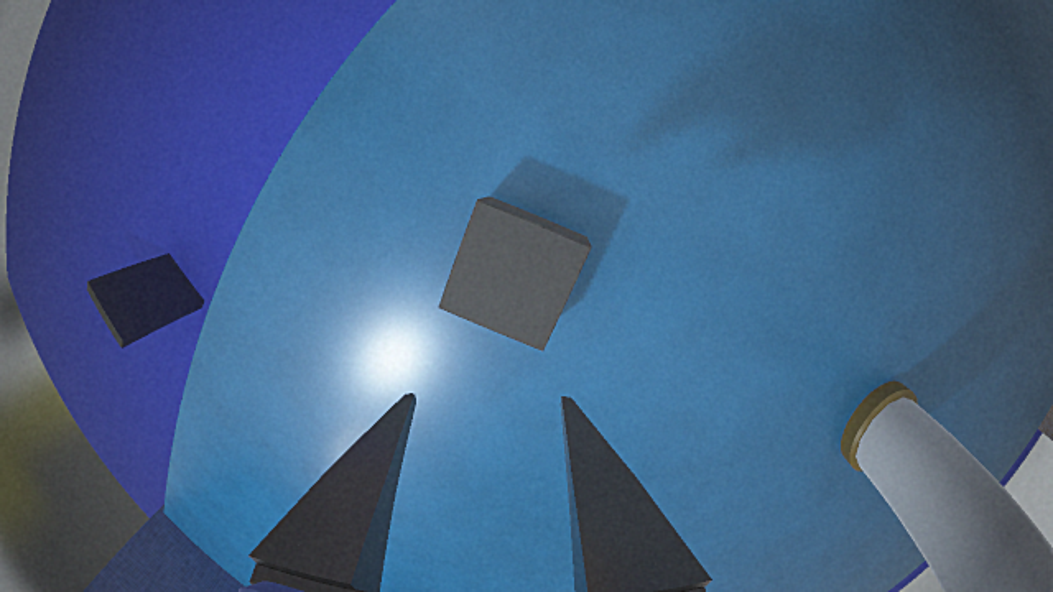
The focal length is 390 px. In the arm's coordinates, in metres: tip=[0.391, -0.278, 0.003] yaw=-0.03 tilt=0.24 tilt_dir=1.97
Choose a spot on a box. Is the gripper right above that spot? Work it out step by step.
Box: at (514, 272)
Going straight down, the gripper lands at: (517, 308)
Offset right in the image ≈ -0.002 m
Offset up in the image ≈ 0.020 m
Image right, in the arm's axes = (cos(yaw), sin(yaw)) = (cos(-0.03), sin(-0.03)) = (1.000, -0.030)
Image up, in the arm's axes = (-sin(yaw), cos(yaw)) = (0.030, 1.000)
Move = offset right * image right + offset up * image up = -0.002 * (1.000, -0.030) + 0.020 * (0.030, 1.000) = (-0.001, 0.020) m
Goal = tip + move = (0.391, -0.278) + (-0.001, 0.020) = (0.390, -0.258) m
Distance to move = sqrt((-0.001)^2 + 0.020^2) = 0.02002 m
Lined up (within 0.02 m)? 0.02002 >= 0.02, so no
